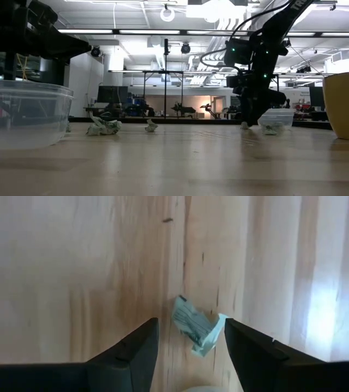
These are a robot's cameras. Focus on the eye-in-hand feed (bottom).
From the viewpoint of this photo, the crumpled green-and-white Stevia packet located at column 197, row 328 is 118 mm away.
In the wrist camera view, aligning the jaws with the crumpled green-and-white Stevia packet located at column 197, row 328 takes a move of 3 mm right and 7 mm down.
